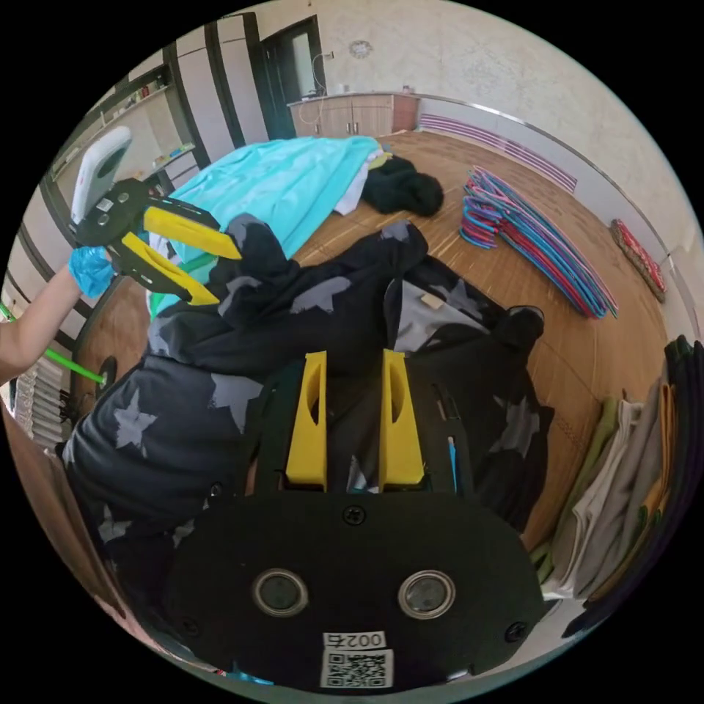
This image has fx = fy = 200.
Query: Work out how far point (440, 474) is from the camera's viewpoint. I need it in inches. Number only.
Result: 2.3
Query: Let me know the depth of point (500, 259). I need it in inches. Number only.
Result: 11.8
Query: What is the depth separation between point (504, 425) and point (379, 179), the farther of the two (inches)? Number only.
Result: 6.6
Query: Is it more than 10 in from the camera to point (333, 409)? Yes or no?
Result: No
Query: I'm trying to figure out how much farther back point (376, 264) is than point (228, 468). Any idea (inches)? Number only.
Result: 3.5
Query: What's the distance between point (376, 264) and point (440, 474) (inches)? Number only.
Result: 10.4
